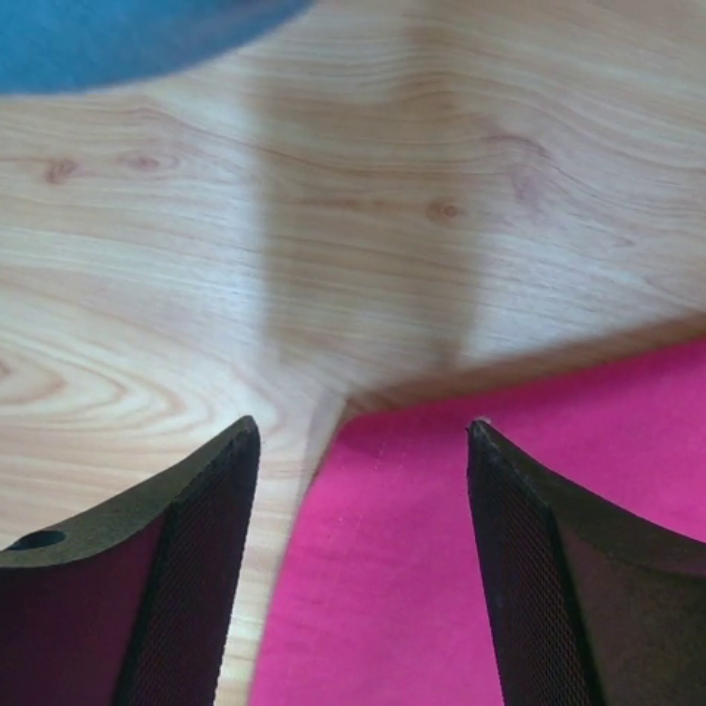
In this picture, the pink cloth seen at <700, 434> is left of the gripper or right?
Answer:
Right.
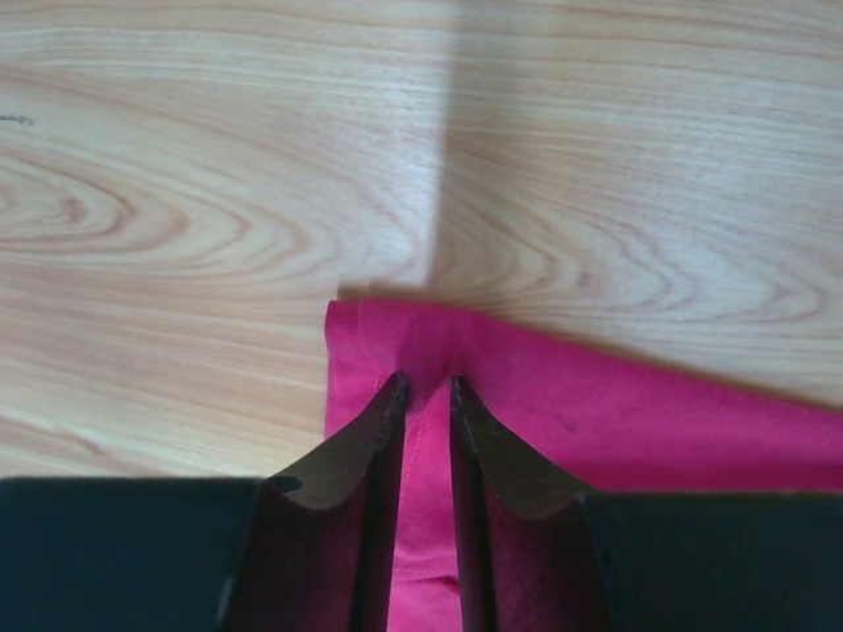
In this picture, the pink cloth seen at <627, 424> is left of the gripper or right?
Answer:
Right.
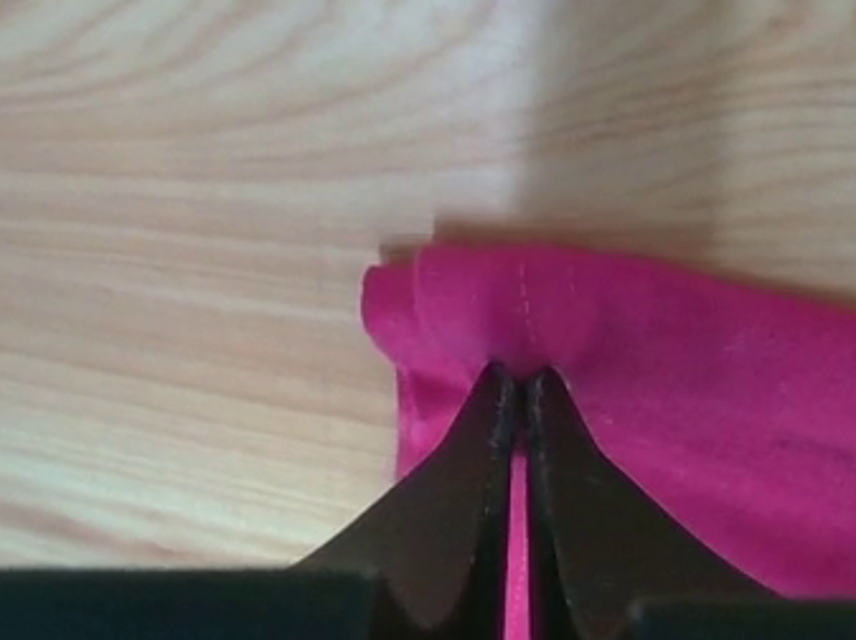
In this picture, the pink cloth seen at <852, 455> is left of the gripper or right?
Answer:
Right.
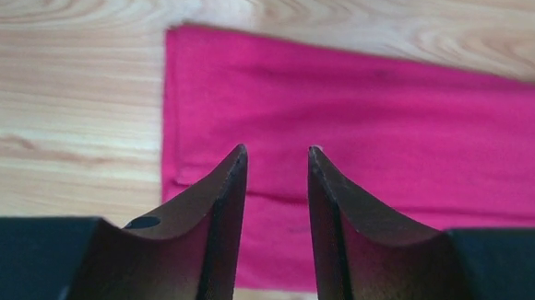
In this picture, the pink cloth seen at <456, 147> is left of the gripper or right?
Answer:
Right.
